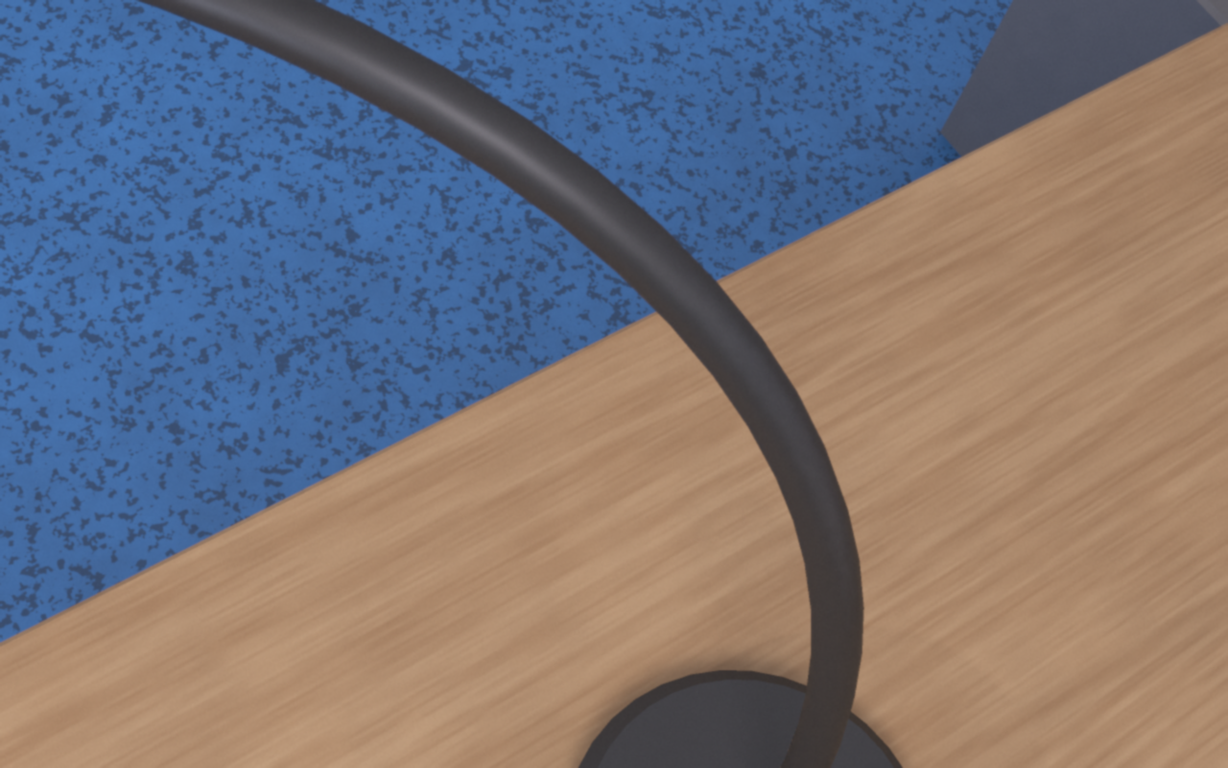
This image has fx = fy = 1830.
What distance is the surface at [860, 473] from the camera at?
about 24.2 in
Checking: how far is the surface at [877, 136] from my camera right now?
about 61.4 in
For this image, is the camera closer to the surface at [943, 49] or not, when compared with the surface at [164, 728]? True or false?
false
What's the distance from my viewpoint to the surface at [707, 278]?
about 12.9 in
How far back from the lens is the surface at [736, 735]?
about 21.2 in
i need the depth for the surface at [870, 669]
about 22.8 in
